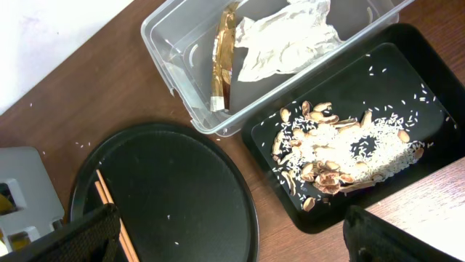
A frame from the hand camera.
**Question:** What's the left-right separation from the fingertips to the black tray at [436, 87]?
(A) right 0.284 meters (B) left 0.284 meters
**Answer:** (A)

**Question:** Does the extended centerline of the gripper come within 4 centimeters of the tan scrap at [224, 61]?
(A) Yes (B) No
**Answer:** (A)

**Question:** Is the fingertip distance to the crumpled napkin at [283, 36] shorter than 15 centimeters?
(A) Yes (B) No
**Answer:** (B)

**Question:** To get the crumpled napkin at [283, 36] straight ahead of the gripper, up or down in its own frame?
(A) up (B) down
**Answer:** (A)

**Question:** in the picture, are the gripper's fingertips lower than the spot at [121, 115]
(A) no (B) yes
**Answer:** (B)

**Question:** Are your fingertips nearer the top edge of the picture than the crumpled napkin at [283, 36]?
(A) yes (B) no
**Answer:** (B)

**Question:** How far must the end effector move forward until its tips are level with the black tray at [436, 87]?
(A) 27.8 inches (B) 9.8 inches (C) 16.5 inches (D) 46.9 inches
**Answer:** (B)

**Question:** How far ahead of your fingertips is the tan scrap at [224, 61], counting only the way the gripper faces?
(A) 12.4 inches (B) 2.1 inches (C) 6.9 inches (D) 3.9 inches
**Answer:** (A)

